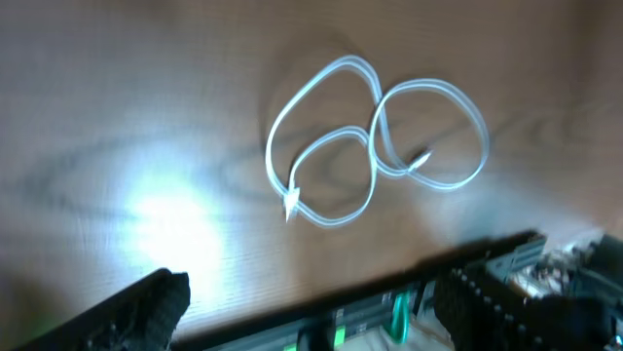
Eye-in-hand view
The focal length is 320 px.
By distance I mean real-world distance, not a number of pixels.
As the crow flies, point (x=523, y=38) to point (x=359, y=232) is 28.3 cm.
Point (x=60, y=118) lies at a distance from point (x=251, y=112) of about 11.9 cm.
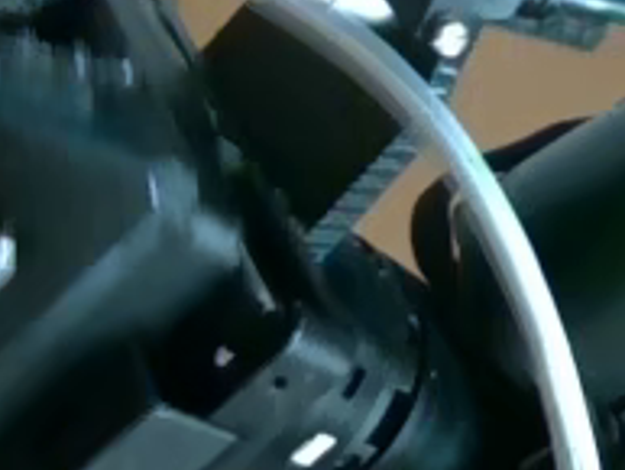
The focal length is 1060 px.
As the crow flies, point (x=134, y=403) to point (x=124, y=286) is 1.7 cm.
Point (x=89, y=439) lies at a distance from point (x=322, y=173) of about 6.2 cm.
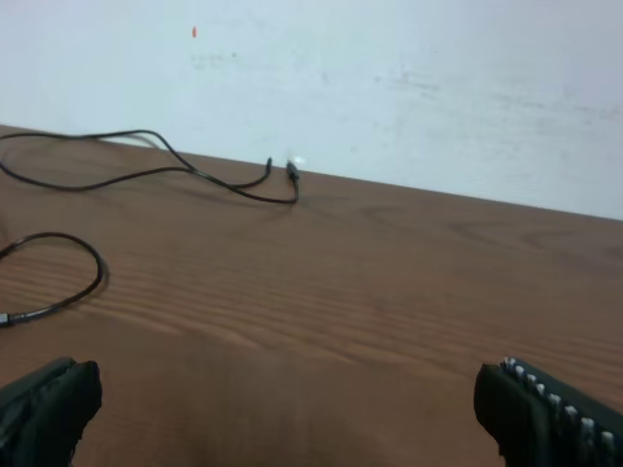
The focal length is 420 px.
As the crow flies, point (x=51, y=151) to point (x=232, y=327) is 41.3 cm.
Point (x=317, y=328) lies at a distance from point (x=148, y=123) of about 42.1 cm.
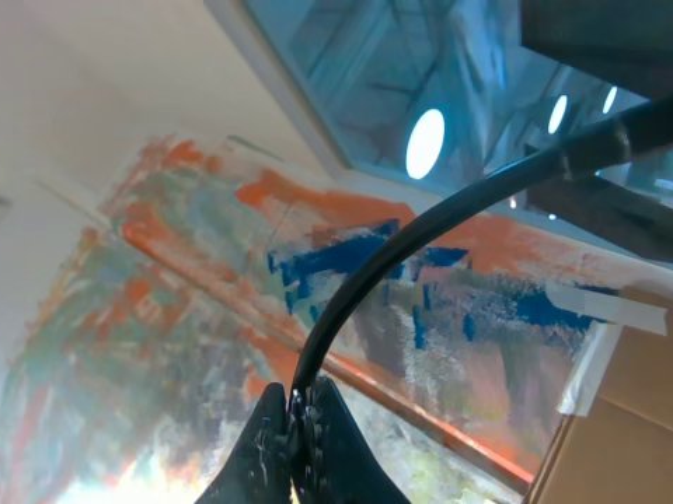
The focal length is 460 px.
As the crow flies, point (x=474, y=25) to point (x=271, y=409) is 237.4 cm.
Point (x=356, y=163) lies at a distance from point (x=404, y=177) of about 16.5 cm.
